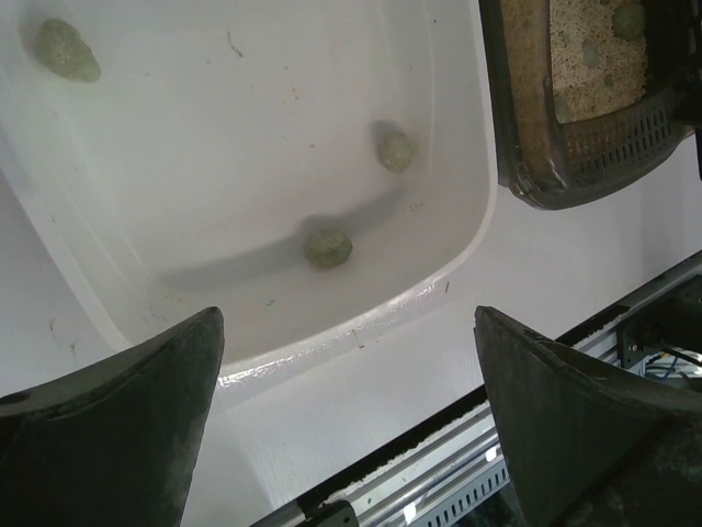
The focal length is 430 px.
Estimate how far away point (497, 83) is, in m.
0.325
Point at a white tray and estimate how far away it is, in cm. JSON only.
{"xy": [173, 180], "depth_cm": 28.4}
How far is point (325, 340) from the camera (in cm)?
27.3
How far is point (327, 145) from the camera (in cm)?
32.8
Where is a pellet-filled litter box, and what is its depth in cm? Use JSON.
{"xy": [590, 79], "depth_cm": 41.6}
